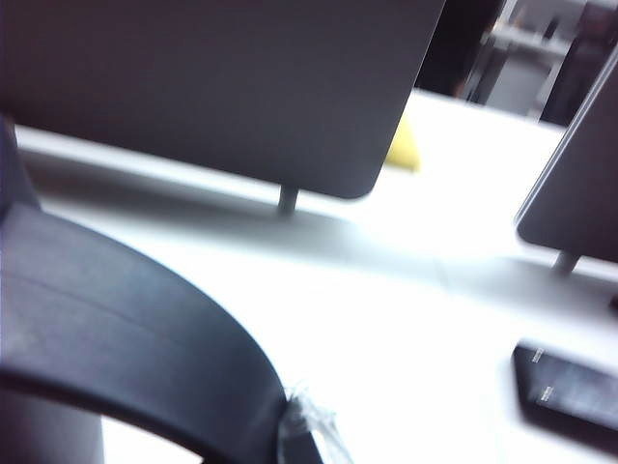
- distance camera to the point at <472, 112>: 119.2 centimetres.
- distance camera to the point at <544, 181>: 54.2 centimetres.
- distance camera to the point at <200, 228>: 50.4 centimetres.
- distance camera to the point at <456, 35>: 278.1 centimetres.
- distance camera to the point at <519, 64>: 357.2 centimetres.
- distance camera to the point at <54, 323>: 6.3 centimetres.
